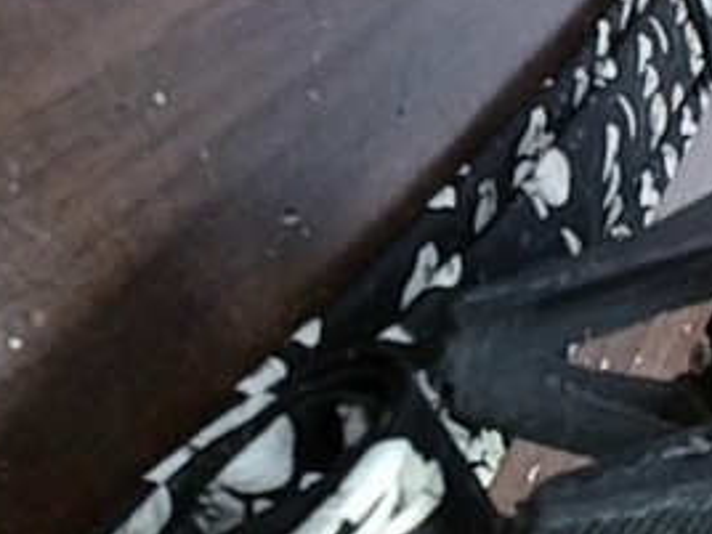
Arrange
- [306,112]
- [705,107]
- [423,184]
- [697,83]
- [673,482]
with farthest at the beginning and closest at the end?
1. [705,107]
2. [697,83]
3. [423,184]
4. [306,112]
5. [673,482]

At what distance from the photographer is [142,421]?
0.112 m

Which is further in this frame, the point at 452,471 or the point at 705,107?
the point at 705,107

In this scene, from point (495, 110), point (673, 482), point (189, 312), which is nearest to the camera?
point (673, 482)

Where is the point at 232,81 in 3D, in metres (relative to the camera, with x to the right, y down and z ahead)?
(-0.018, -0.028, 0.129)

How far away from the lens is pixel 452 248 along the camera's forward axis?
0.533ft

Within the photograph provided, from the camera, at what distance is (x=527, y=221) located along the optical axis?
18.1 cm

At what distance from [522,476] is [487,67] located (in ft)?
0.296

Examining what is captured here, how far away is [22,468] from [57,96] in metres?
0.045

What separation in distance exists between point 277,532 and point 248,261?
5.0cm

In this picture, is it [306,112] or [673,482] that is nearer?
[673,482]

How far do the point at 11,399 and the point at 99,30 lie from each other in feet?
0.159

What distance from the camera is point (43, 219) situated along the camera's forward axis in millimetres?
102

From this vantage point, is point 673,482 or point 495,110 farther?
point 495,110

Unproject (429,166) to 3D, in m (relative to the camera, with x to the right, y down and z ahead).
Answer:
(0.014, -0.019, 0.170)

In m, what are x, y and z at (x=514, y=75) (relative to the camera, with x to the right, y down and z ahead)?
(0.037, -0.044, 0.202)

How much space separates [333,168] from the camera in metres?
0.146

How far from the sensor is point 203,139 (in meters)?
0.124

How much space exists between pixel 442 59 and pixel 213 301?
3.14 inches

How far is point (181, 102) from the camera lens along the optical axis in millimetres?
121

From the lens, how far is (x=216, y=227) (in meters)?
0.125

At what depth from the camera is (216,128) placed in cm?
12.6
